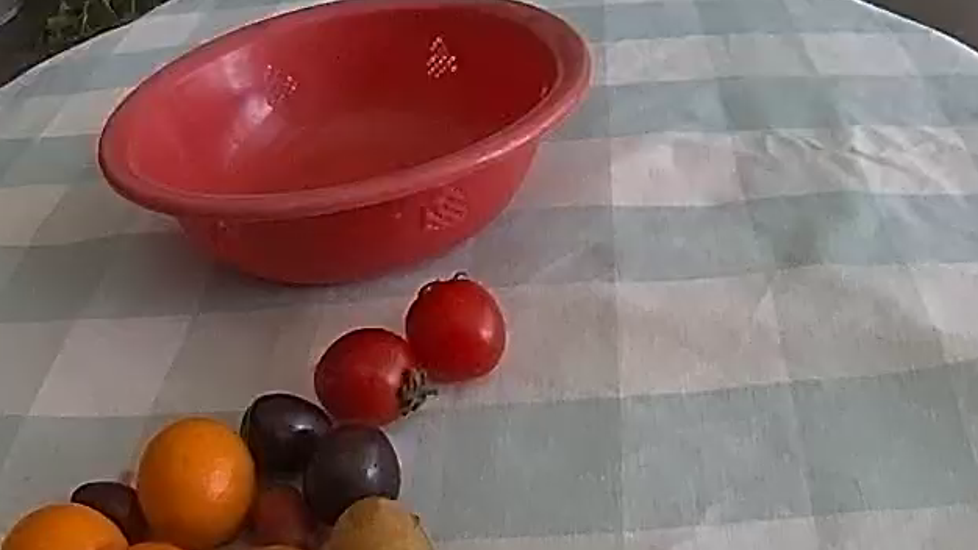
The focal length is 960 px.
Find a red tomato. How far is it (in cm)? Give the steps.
Position in the image: (453, 322)
Edges: (444, 280), (468, 378)
Apparent span = sqrt((468 - 444)**2 + (378 - 280)**2) = 101 px
Actual span ~ 3.2 cm
Depth = focal length * actual span / apparent span = 960 * 3.2 / 101 = 30.4 cm
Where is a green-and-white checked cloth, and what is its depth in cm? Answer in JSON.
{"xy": [853, 336], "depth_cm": 31.8}
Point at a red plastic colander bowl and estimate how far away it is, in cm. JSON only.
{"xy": [333, 139], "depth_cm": 42.8}
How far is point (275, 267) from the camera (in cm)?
32.7
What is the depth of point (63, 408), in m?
0.304
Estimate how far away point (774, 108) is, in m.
0.445
